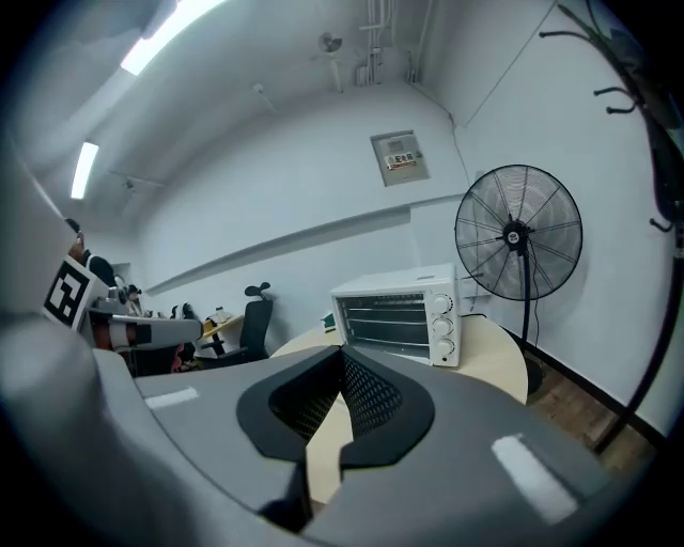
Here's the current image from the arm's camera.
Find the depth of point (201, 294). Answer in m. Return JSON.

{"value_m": 1.83}

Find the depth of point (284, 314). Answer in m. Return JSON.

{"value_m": 1.67}

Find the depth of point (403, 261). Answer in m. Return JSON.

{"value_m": 1.48}

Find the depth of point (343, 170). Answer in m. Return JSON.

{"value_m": 1.34}

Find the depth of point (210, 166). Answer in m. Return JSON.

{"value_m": 1.53}

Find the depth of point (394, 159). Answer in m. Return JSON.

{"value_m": 1.30}

